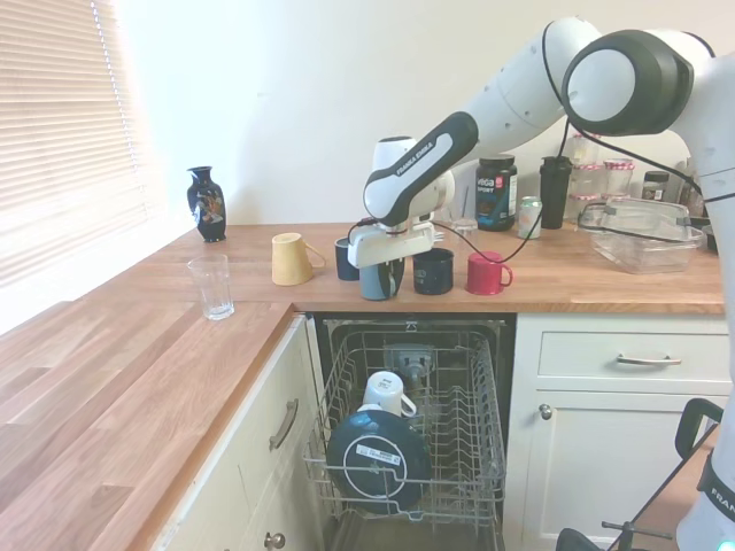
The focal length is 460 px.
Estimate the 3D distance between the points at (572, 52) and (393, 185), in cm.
31.2
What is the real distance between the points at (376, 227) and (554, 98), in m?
0.442
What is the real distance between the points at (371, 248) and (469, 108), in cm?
36.8
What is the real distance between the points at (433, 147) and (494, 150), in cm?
8.9
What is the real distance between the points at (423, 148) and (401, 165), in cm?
5.0
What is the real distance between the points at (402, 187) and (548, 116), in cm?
23.7
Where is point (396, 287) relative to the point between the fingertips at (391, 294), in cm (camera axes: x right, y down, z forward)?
1.2, -1.6, -1.5
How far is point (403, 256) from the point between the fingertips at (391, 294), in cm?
9.9
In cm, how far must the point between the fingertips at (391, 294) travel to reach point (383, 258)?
11.3
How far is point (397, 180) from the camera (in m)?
0.743
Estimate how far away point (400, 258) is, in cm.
99.9
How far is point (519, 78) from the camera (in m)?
0.593
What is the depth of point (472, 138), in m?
0.646
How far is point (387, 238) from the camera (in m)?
0.953
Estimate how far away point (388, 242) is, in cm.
95.9
